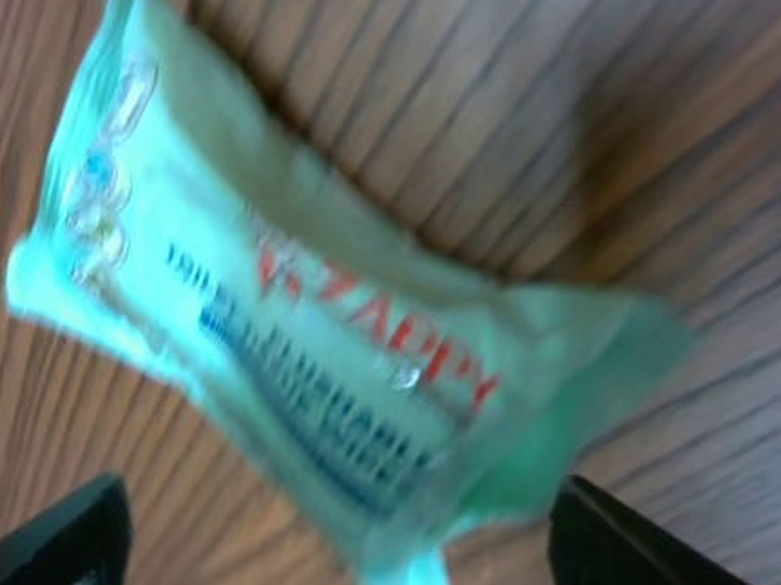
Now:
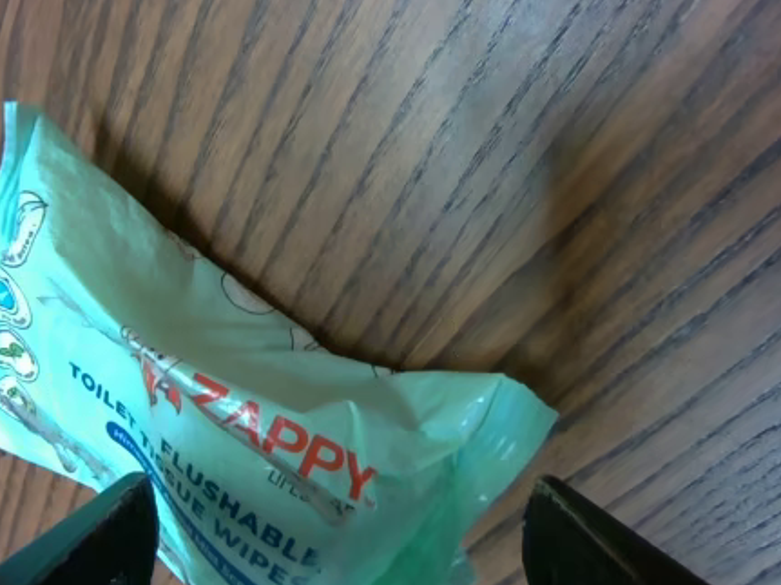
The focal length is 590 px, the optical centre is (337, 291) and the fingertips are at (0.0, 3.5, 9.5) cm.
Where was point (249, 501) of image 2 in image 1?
[366, 398]
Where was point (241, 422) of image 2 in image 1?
[368, 318]
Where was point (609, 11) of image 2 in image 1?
out of view
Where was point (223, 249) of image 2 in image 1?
[321, 137]
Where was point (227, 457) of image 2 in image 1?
[345, 353]
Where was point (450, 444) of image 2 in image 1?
[572, 363]
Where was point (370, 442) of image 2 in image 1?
[499, 351]
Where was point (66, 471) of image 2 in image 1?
[149, 357]
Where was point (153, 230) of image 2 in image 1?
[258, 112]
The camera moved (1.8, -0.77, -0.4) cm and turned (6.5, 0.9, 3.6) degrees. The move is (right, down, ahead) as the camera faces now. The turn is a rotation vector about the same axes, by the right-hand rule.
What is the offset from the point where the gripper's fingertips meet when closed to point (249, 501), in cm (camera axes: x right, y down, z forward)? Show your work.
Match in image 1: (366, 398)
Lens distortion: small
With the camera's turn undone = (366, 398) rotated by (-6.5, -0.9, -3.6) degrees = (366, 467)
Shift in x = 366 − 249 = 117 px
Pixels from centre = 366 − 337 = 29 px
Depth = (focal length × move right − pixels from centre × move ahead) / shift = (590 × 1.8 − 29 × (-0.4)) / 117 = (1062 − (-11.6)) / 117 = 1073.6 / 117 = 9.2 cm
Right of the camera = (x − centre x) × depth / focal length = (249 − 337) × 9.2 / 590 = -1.4 cm
Down from the camera = (y − centre y) × depth / focal length = (501 − 291) × 9.2 / 590 = 3.3 cm
From the fingertips = (right, down, depth) − fingertips = (-1.4, 3.3, 9.2) − (0.0, 3.5, 9.5) = (-1.4, -0.2, -0.3) cm
Would closing now pinch that exact spot? yes
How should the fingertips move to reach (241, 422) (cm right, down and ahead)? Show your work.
Match in image 1: (368, 318)
Lens distortion: small
With the camera's turn undone = (368, 318) rotated by (-6.5, -0.9, -3.6) degrees = (363, 384)
Shift in x = 363 − 241 = 122 px
Pixels from centre = 363 − 337 = 26 px
Depth = (focal length × move right − pixels from centre × move ahead) / shift = (590 × 1.8 − 26 × (-0.4)) / 122 = (1062 − (-10.4)) / 122 = 1072.4 / 122 = 8.8 cm
Right of the camera = (x − centre x) × depth / focal length = (241 − 337) × 8.8 / 590 = -1.4 cm
Down from the camera = (y − centre y) × depth / focal length = (422 − 291) × 8.8 / 590 = 2.0 cm
From the fingertips = (right, down, depth) − fingertips = (-1.4, 2.0, 8.8) − (0.0, 3.5, 9.5) = (-1.4, -1.5, -0.7) cm
Would closing now pinch that exact spot? maybe
